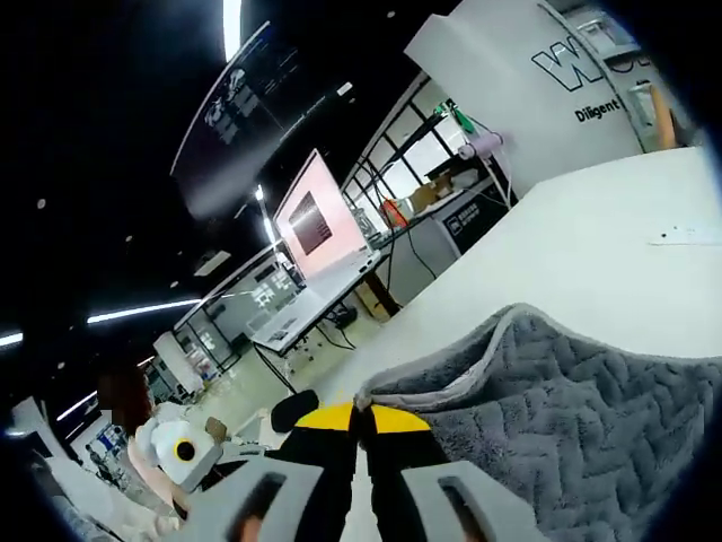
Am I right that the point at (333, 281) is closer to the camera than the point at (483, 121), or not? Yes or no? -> Yes
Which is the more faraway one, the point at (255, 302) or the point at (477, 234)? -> point at (255, 302)
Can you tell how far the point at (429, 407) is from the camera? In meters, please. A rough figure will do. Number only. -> 0.1
